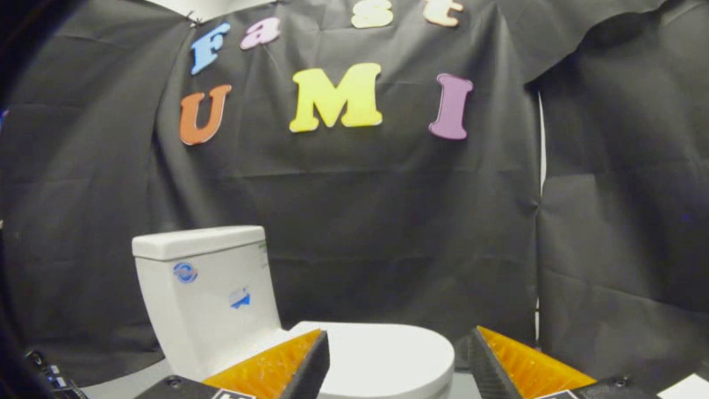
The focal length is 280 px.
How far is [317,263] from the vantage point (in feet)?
3.94

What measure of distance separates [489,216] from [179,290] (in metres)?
1.05

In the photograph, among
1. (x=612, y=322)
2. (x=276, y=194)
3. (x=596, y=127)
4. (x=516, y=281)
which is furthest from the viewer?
(x=276, y=194)

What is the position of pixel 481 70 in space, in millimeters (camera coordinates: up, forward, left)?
(641, 984, -496)

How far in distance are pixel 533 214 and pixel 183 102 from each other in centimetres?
184.1

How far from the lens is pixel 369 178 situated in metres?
1.14

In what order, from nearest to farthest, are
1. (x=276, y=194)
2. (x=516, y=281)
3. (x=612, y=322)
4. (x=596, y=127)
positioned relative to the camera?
(x=612, y=322) → (x=596, y=127) → (x=516, y=281) → (x=276, y=194)

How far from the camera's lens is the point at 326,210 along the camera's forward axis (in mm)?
1180

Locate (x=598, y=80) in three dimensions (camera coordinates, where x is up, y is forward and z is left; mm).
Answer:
(452, 529, -698)

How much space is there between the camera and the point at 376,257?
1.15m

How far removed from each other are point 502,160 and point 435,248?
0.49 metres

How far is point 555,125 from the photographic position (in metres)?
0.79

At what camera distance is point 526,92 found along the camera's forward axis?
85.9cm

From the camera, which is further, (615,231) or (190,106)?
(190,106)

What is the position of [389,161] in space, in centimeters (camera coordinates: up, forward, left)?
(17.2, 110.3, -13.3)

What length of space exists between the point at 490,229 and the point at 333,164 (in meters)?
0.70

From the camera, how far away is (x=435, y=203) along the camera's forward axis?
1.10 metres

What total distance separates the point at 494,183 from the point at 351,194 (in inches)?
22.55

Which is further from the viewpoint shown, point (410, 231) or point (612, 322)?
point (410, 231)

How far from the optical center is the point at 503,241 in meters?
1.00

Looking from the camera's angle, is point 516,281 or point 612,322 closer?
point 612,322

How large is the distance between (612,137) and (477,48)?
729 mm

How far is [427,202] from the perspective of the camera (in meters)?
1.11
